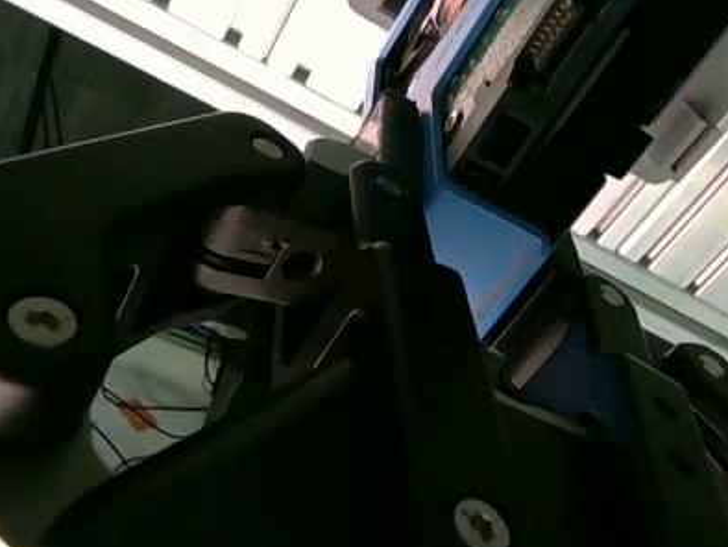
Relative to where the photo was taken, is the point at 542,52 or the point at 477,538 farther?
the point at 542,52

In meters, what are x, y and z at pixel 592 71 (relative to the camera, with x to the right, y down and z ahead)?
(0.037, -0.033, 0.116)

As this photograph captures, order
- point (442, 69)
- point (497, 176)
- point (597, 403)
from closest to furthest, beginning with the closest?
1. point (597, 403)
2. point (497, 176)
3. point (442, 69)

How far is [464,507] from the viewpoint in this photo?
0.069 metres

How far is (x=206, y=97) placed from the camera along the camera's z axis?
398 millimetres

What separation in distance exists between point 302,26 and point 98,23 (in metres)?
0.105

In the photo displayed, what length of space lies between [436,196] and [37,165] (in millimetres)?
65

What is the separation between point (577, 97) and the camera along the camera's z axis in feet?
0.389

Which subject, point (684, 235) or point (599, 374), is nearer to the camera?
point (599, 374)

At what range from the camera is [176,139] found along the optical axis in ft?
0.332

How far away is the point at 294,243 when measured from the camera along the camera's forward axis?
108 millimetres

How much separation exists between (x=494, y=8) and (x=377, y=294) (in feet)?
0.269

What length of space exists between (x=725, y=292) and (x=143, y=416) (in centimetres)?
128.0

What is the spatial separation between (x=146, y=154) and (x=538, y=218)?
0.070 metres

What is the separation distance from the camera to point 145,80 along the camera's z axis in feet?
4.006

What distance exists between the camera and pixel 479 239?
0.131 meters

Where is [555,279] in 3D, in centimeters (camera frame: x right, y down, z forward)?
(3.5, 0.1, 13.1)

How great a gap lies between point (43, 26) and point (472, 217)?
124.4 centimetres

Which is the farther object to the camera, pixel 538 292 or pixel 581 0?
pixel 538 292

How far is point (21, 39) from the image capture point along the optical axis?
1198 mm

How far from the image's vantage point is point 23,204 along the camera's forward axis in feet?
0.267

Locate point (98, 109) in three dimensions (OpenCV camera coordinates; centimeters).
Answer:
(-45.1, -28.0, 125.7)

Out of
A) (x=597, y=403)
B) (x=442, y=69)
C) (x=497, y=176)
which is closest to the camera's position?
(x=597, y=403)
